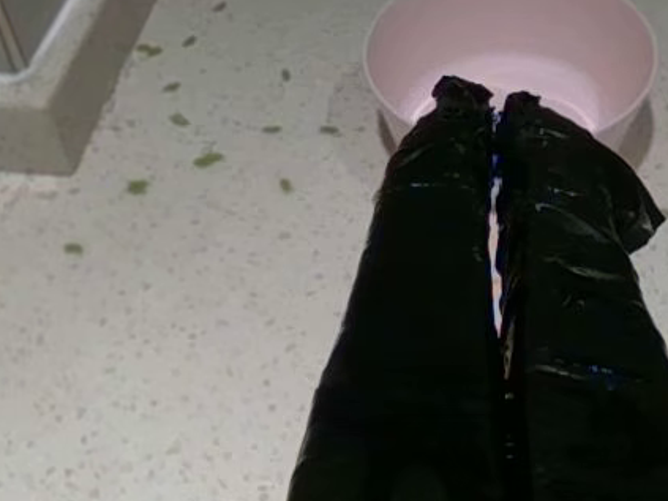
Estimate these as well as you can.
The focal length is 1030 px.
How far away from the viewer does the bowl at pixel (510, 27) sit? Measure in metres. Its depth is about 0.457 m.
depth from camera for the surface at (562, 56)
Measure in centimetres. Close to 45.3 cm.
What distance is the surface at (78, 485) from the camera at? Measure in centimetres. Somewhere near 34.8 cm.
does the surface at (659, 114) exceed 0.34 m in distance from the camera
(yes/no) yes
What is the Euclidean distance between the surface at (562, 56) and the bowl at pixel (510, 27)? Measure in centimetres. Roughly 2.6 cm in a straight line.
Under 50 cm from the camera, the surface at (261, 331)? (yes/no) yes
